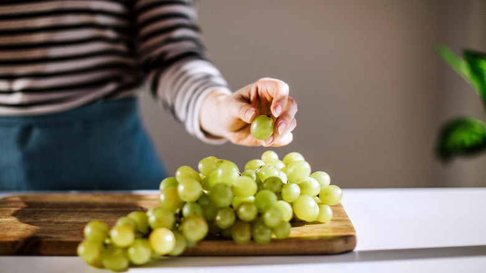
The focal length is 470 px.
> How long is the bunch of green grapes, as best you can tell? Tell me briefly.
The actual length of the bunch of green grapes is close to 24.0 cm.
